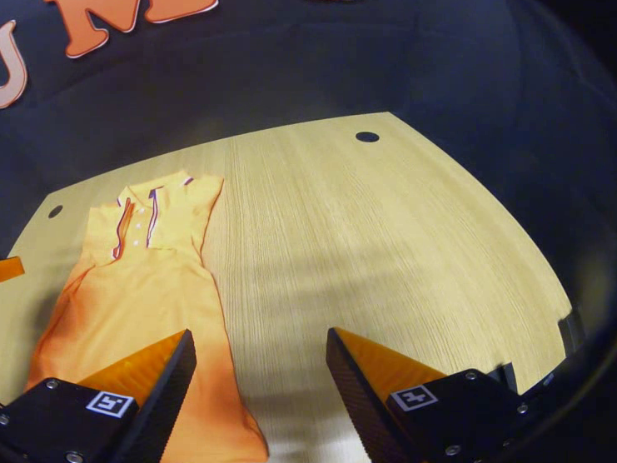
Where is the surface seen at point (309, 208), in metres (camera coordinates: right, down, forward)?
(0.002, -0.039, 0.407)

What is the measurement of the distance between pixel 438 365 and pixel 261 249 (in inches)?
10.81

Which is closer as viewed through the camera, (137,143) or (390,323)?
(390,323)

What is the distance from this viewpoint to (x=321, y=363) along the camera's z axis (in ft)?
0.778

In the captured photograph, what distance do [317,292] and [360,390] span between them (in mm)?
211

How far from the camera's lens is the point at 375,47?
49.0cm

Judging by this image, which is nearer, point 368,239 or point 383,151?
point 368,239

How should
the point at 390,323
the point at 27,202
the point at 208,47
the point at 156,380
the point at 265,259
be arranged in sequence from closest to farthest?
the point at 156,380
the point at 390,323
the point at 265,259
the point at 208,47
the point at 27,202

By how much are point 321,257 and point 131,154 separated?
0.597 m

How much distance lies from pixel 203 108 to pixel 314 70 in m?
0.285

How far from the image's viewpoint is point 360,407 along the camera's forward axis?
0.281 feet

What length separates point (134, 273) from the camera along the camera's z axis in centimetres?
32.1

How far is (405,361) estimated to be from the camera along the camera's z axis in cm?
10.6

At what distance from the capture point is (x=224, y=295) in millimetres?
301

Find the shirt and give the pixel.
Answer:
(150, 284)

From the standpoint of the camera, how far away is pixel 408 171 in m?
0.465

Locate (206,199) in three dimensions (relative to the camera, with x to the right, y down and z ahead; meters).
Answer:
(-0.173, -0.062, 0.427)

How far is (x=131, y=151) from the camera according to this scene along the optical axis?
559 mm
